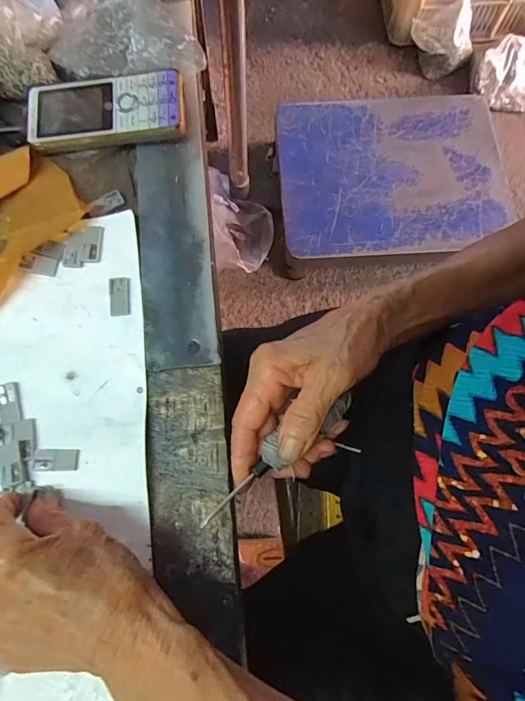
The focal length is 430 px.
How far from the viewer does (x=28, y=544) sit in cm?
19.6

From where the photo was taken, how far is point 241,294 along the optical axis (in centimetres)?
105.0

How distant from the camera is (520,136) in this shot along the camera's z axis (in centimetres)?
117.0

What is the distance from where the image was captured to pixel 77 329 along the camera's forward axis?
30.9 centimetres

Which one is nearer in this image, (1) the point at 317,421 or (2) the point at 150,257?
(1) the point at 317,421

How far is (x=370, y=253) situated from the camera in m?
0.937

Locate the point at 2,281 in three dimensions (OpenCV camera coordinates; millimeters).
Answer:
(-190, -50, 315)

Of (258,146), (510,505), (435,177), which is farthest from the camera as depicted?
(258,146)

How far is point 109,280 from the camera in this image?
314mm

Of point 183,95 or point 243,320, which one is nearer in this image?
point 183,95

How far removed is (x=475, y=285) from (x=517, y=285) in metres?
0.041

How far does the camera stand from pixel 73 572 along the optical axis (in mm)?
198

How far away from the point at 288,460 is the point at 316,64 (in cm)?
140.0

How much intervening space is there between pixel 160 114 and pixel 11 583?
32.2 cm

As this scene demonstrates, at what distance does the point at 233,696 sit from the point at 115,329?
0.225 meters

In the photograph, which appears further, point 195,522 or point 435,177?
point 435,177

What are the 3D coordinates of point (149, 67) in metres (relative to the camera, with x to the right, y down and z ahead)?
(-0.092, -0.229, 0.351)

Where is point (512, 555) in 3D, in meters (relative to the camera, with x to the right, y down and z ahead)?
(0.131, 0.108, 0.226)

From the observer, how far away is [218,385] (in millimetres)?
300

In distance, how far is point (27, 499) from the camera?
0.257 metres

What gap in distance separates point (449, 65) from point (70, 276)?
1357mm

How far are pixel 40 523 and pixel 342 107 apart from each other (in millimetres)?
1118

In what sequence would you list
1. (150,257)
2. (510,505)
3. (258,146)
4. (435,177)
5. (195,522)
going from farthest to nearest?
(258,146) > (435,177) > (150,257) > (195,522) > (510,505)
